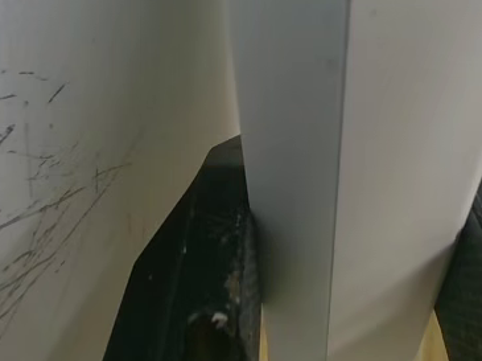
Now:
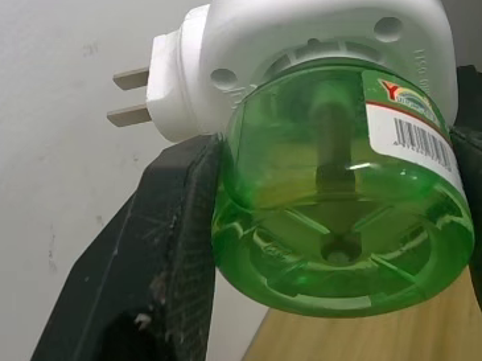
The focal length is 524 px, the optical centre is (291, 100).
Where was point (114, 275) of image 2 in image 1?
on the gripper
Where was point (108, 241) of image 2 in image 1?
on the gripper
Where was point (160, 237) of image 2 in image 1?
on the gripper
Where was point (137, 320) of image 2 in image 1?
on the gripper
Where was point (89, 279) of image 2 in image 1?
on the gripper
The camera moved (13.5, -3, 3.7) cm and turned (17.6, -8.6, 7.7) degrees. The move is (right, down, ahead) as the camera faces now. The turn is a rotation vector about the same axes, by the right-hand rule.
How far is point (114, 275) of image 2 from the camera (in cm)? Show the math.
In image 1: it moves with the camera, so can't triangulate
Estimated depth ≈ 6.1 cm
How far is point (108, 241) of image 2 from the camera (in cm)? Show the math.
In image 1: it moves with the camera, so can't triangulate
Estimated depth ≈ 6.6 cm
